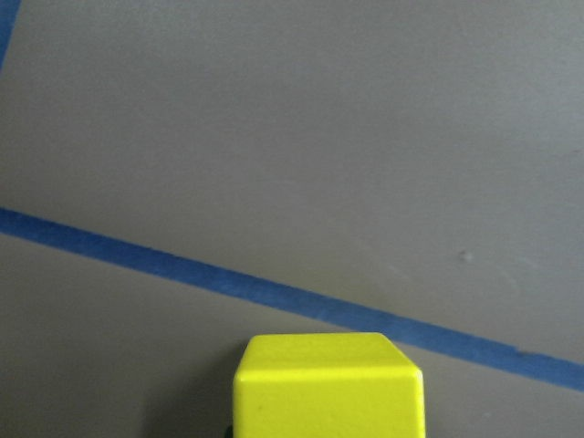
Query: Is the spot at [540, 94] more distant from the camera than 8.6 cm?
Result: Yes.
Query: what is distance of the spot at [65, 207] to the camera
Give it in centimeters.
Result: 16.8 cm.
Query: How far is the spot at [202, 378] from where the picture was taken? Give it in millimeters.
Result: 161 mm.
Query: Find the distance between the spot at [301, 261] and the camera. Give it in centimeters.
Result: 16.2 cm.
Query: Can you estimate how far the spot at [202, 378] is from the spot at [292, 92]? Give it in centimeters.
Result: 11.5 cm.
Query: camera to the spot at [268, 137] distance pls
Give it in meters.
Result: 0.165 m.
